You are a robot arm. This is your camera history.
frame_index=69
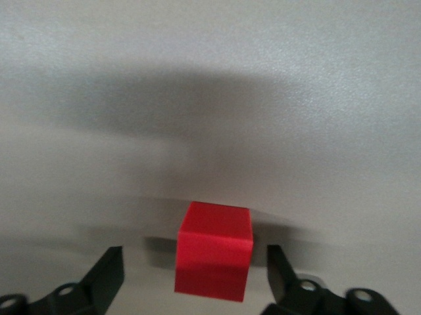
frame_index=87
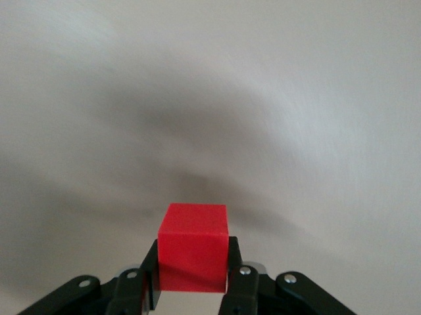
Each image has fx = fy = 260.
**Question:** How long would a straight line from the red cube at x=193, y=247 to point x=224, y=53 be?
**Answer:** 5.4in

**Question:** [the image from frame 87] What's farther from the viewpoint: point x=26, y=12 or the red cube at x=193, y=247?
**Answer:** point x=26, y=12

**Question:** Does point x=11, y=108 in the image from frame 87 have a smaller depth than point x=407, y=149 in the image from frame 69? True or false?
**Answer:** false

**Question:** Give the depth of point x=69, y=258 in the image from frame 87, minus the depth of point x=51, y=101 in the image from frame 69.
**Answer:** 3.8in

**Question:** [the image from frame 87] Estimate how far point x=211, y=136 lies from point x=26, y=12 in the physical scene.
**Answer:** 6.9in

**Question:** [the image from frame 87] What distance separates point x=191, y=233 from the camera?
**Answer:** 4.9in

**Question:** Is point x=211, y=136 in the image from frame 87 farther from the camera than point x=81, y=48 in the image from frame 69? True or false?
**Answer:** true

